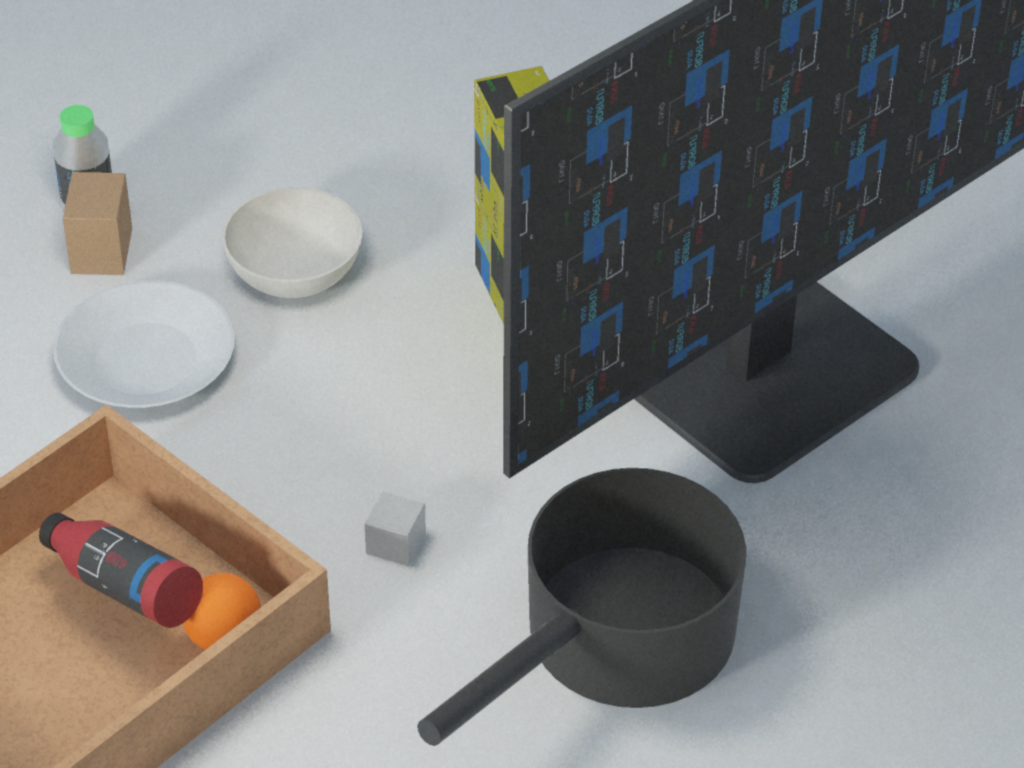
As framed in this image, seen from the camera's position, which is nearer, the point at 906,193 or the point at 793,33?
the point at 793,33

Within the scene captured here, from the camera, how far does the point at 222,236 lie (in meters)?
2.479

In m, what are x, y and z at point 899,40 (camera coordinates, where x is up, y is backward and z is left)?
(0.276, -2.245, -0.312)

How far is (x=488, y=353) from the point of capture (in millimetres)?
2445

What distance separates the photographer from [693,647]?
7.004 ft

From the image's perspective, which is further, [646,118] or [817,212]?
[817,212]

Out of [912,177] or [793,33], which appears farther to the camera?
[912,177]

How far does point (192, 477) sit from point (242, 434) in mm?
143

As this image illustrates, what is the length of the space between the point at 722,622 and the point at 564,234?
1.071ft

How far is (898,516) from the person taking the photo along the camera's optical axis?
231.4cm

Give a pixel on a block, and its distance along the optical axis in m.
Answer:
[395,528], 2.252 m

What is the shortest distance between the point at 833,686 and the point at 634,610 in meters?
0.171

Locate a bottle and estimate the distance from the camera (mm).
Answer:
(125,568), 2151 mm

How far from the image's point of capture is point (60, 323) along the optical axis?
2469 millimetres

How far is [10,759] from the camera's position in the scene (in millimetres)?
2132

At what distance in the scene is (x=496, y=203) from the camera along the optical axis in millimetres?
2392

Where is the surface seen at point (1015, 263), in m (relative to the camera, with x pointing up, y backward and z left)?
(0.109, -2.529, -0.456)

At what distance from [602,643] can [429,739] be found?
0.580 ft

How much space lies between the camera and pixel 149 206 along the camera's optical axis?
2577mm
